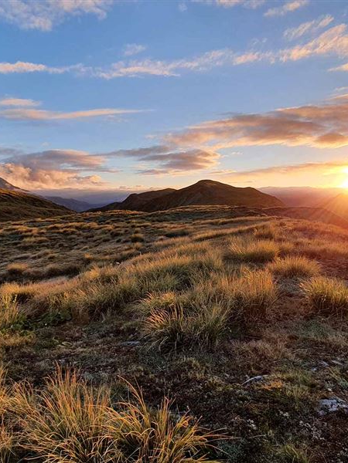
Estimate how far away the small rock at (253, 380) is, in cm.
334.6
